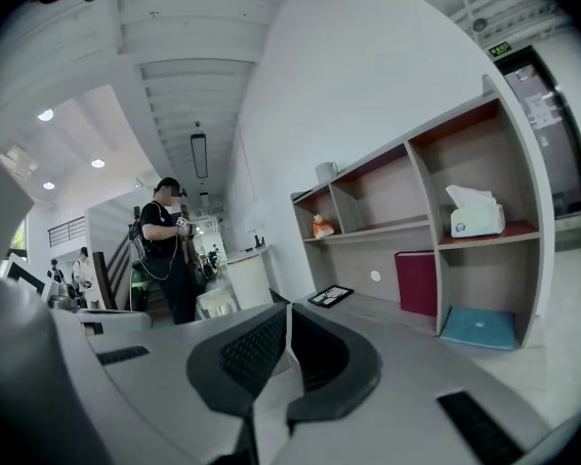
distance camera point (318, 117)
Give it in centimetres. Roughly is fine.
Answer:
approximately 67 cm
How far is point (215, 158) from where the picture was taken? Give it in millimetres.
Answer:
approximately 2649 mm
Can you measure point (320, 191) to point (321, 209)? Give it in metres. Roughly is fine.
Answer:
approximately 0.19 m
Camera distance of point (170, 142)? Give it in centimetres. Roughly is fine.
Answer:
approximately 179 cm
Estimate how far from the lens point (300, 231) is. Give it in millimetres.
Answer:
approximately 842 mm
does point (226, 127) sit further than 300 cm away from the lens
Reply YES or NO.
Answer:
NO
